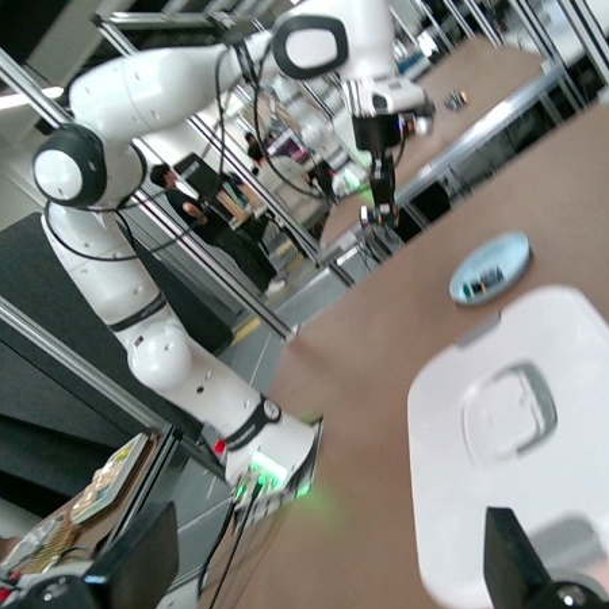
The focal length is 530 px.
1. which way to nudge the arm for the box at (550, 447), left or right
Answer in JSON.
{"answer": "right"}
